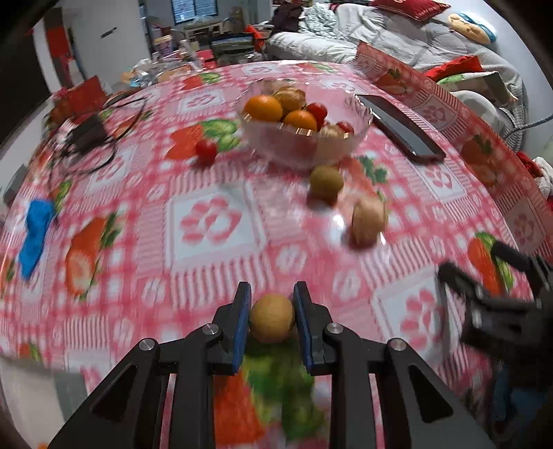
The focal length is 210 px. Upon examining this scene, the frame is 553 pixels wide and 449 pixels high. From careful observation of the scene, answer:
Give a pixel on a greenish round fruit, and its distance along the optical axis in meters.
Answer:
(326, 182), 0.150 meters

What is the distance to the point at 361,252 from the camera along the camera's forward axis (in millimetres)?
140

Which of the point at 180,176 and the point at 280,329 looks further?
the point at 180,176

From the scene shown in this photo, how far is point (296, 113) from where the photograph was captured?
0.554 ft

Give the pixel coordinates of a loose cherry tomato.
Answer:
(206, 151)

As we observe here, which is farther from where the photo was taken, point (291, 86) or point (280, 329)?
point (291, 86)

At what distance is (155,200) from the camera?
0.168 m

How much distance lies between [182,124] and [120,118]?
7.74 inches

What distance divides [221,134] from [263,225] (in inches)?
5.24

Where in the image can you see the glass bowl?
[332, 145]

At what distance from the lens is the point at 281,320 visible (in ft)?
0.308

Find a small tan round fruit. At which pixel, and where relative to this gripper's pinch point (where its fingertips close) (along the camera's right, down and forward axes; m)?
[272,318], offset (0.001, 0.003, -0.037)

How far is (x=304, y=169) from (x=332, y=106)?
0.095 m

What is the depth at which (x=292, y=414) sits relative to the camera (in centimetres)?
8.9

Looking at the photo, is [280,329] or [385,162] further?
[385,162]

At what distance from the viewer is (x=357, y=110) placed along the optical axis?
0.174 meters

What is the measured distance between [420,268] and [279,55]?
2345mm

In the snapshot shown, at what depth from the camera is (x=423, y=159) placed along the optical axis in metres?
0.190

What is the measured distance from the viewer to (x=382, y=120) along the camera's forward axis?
0.725 ft

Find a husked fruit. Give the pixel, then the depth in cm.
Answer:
(368,221), 13.3 cm

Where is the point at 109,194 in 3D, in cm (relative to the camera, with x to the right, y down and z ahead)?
(-17.4, -4.4, 17.6)

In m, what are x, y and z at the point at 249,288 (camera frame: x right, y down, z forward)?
(-0.012, 0.029, 0.115)
